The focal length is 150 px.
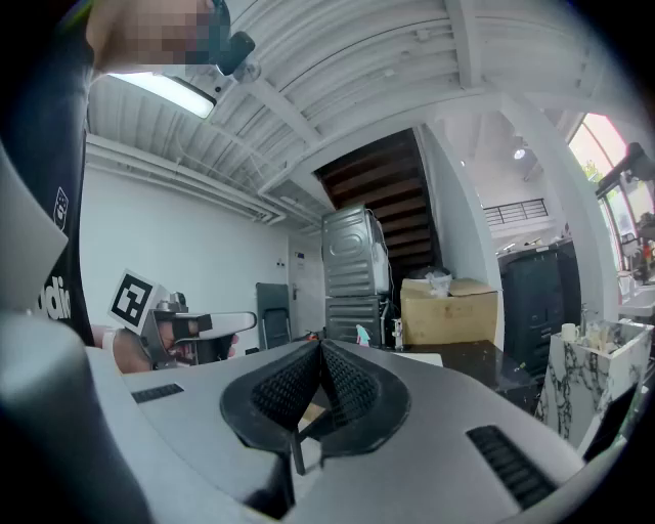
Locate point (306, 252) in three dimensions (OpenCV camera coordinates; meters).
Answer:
(-0.456, -0.189, 3.404)

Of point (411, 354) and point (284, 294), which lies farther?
point (284, 294)

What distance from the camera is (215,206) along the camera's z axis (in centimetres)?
202.7

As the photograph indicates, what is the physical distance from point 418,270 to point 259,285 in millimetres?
2139

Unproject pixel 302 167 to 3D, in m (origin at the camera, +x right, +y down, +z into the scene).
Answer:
(-0.288, -1.097, 1.640)

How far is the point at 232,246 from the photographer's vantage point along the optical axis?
217.7 centimetres

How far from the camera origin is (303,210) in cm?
243.1

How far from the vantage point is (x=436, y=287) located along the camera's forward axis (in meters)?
0.83

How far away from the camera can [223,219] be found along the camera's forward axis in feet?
6.94

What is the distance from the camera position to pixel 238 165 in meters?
1.73

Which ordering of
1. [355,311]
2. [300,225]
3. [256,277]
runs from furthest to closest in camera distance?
1. [300,225]
2. [256,277]
3. [355,311]

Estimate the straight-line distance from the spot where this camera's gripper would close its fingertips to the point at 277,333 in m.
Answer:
2.51

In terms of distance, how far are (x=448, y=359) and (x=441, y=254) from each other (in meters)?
2.35

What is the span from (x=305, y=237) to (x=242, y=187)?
170.1 centimetres

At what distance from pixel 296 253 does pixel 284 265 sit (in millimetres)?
422

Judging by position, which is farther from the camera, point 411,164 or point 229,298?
point 229,298

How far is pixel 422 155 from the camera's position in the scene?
1.59 m

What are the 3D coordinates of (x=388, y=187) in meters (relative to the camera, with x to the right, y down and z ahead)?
(0.824, -0.982, 1.886)

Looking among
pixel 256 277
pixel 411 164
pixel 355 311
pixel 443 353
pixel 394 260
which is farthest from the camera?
pixel 394 260

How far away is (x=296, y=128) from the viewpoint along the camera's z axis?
1240 millimetres

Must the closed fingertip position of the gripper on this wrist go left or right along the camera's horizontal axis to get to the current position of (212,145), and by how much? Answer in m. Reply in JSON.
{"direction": "left", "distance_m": 1.364}

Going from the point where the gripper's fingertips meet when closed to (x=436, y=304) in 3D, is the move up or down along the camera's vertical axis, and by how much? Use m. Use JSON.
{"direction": "down", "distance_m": 0.183}

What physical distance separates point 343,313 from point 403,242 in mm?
1699

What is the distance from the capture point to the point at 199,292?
1676mm

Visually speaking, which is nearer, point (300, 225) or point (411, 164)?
point (411, 164)

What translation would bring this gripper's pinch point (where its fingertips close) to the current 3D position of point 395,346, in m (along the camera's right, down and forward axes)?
(0.400, 0.439, 0.673)

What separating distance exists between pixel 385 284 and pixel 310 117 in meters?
1.81
